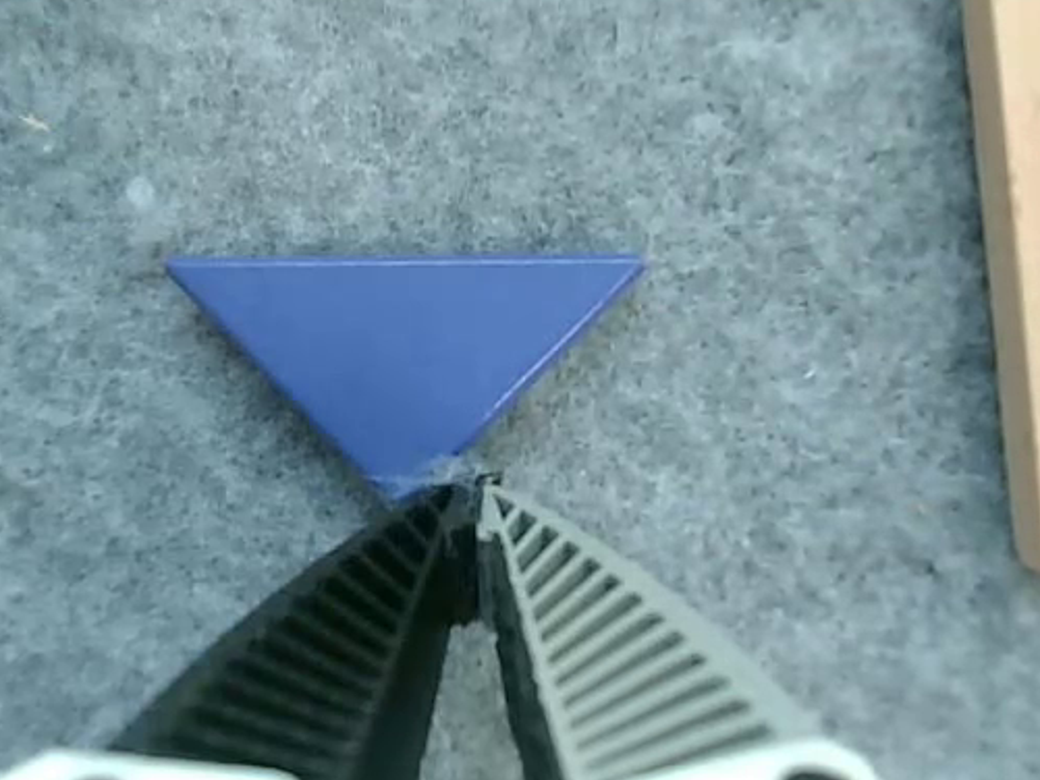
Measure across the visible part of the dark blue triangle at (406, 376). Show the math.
True span: about 3.1 cm
Endpoints: (405, 258), (408, 492)
Span in the image = sqrt((408 - 405)^2 + (492 - 258)^2) = 234 px
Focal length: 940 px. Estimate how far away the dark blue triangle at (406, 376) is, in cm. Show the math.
Distance = focal length * true span / span in the image = 940 * 3.1 / 234 = 12.5 cm
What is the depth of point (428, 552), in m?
0.11
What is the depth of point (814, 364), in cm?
12.5
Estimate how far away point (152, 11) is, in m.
0.13
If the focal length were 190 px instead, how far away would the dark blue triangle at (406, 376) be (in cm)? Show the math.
Distance = focal length * true span / span in the image = 190 * 3.1 / 234 = 2.5 cm
